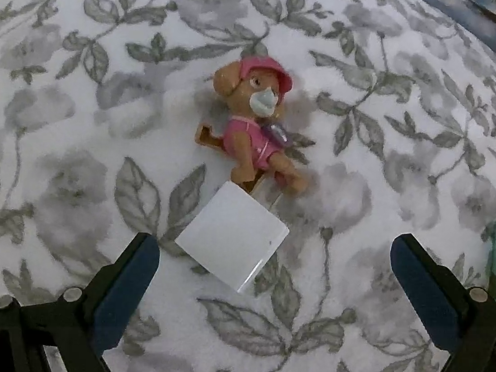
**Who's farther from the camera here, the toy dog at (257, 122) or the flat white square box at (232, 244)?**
The toy dog.

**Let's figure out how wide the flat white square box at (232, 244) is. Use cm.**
4.1 cm.

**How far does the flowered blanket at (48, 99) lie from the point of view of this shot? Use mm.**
147 mm.

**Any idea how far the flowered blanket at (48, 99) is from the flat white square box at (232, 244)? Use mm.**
163 mm.

